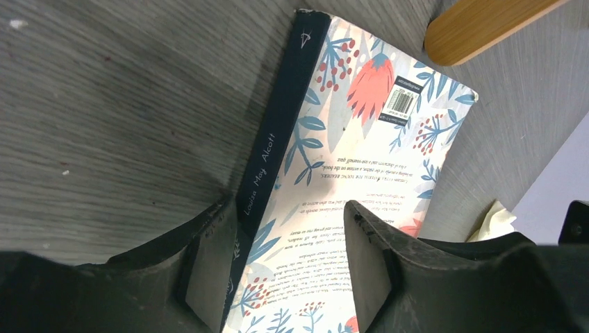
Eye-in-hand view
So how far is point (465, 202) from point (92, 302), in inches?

18 inches

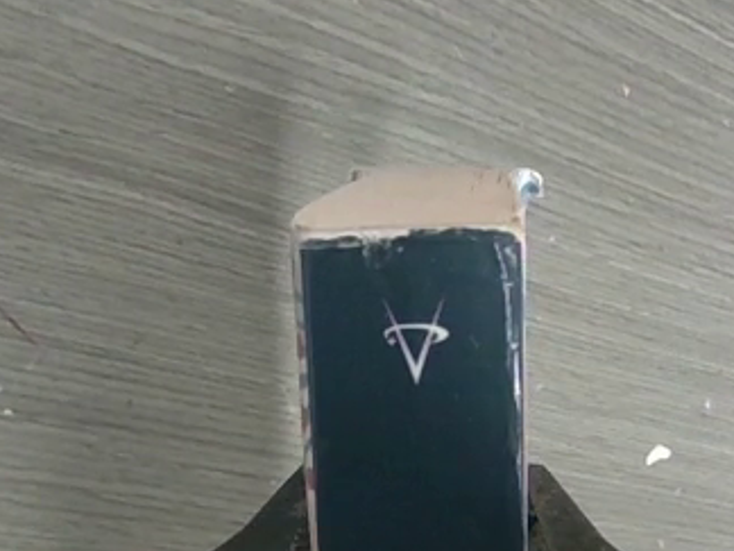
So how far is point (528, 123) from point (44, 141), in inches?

6 inches

